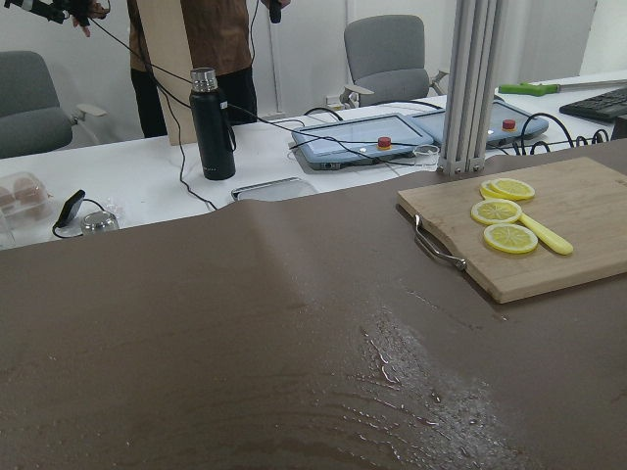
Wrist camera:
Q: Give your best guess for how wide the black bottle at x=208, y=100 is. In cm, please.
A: 6.8 centimetres.
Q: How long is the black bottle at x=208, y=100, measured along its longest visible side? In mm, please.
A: 230 millimetres.
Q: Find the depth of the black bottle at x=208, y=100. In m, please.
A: 0.903 metres.
